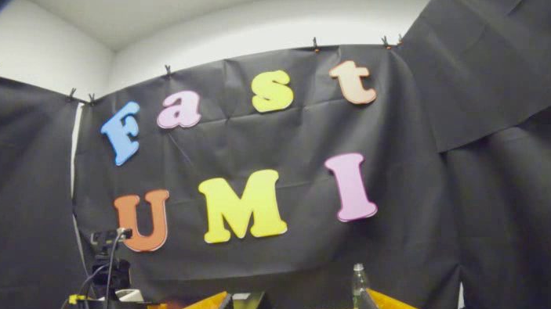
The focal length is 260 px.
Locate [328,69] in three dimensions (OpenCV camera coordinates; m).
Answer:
(0.246, -0.488, 1.169)

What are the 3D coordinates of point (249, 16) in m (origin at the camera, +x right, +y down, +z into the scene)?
(-0.189, -1.081, 1.473)

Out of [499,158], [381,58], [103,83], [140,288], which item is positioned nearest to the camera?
[499,158]

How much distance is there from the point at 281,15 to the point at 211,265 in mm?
1680

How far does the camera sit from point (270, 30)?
1.385m

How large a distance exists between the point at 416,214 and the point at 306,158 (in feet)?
1.747

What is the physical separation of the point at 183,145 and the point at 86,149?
0.611 metres

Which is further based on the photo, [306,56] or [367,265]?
[306,56]

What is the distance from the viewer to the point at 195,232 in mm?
942

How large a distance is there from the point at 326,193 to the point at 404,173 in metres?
0.357

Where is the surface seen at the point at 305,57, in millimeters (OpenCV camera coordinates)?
(140, -573, 1206)

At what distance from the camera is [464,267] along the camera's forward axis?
754 millimetres

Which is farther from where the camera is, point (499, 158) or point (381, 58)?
point (381, 58)

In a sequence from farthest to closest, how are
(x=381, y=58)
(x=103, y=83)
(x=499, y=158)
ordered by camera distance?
(x=103, y=83), (x=381, y=58), (x=499, y=158)

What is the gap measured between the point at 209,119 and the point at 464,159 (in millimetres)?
1099

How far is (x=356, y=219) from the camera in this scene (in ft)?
3.028

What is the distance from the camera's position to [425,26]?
875 mm

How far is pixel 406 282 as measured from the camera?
81.3 centimetres

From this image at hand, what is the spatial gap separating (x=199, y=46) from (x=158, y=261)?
54.18 inches

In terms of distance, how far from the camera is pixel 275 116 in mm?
1092

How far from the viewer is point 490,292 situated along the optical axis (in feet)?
1.840

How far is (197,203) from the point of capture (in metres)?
0.986
